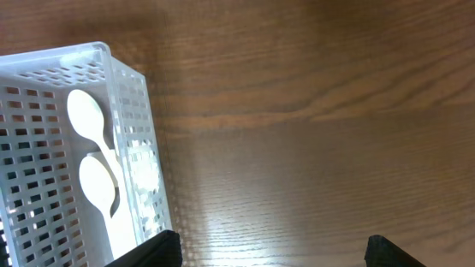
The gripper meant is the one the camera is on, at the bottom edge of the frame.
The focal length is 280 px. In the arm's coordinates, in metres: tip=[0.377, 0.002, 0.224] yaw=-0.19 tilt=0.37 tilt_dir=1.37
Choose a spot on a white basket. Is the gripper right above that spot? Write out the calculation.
White basket: pixel (54, 223)
Spot straight below the gripper: (271, 171)
Offset right in the picture ≈ -0.231 m
Offset up in the picture ≈ -0.054 m
Picture right, in the arm's axes = (cos(yaw), sin(yaw)) = (cos(-0.19), sin(-0.19)) = (0.982, -0.189)
Picture up, in the arm's axes = (-sin(yaw), cos(yaw)) = (0.189, 0.982)
Move = offset right · picture right + offset up · picture up = -0.231 · (0.982, -0.189) + (-0.054) · (0.189, 0.982) = (-0.237, -0.009) m
Goal = tip + move = (0.377, 0.002) + (-0.237, -0.009) = (0.140, -0.007) m
Length of the move = √((-0.237)² + (-0.009)²) = 0.237 m
Lined up (within 0.02 m)? 0.237 ≥ 0.02, so no
